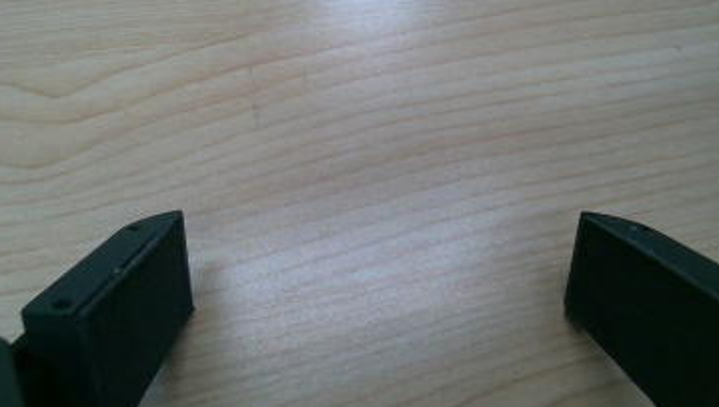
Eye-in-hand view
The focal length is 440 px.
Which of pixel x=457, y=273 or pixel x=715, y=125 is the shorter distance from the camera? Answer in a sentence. Of pixel x=457, y=273 and pixel x=715, y=125, nearest the camera position is pixel x=457, y=273.
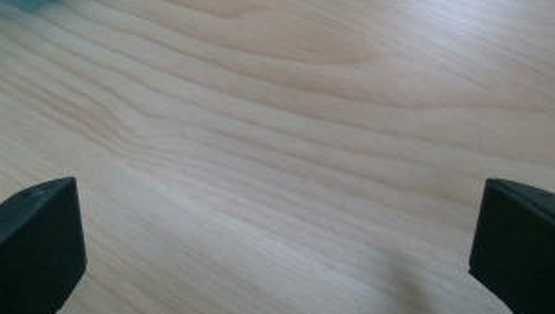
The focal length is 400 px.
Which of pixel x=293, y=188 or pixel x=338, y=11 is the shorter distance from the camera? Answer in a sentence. Of pixel x=293, y=188 and pixel x=338, y=11, nearest the camera position is pixel x=293, y=188.
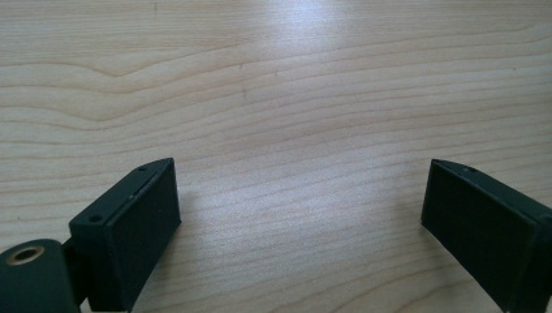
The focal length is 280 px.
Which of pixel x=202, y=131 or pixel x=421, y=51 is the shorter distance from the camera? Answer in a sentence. Of pixel x=202, y=131 and pixel x=421, y=51, nearest the camera position is pixel x=202, y=131.
